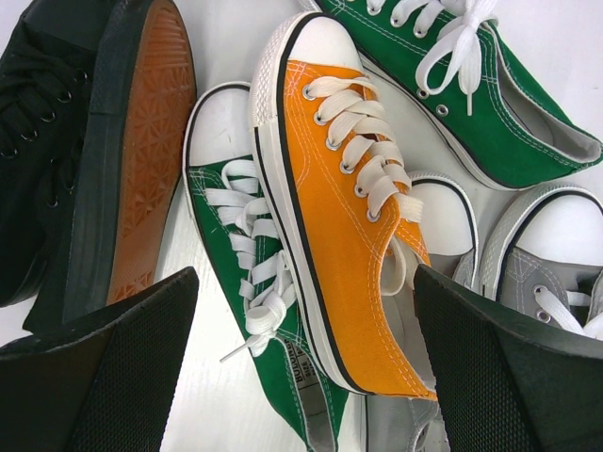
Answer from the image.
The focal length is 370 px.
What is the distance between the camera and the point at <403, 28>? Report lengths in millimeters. 239
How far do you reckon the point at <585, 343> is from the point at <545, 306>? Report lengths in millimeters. 199
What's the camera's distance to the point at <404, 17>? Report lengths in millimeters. 232
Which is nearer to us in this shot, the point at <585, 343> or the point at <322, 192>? point at <585, 343>
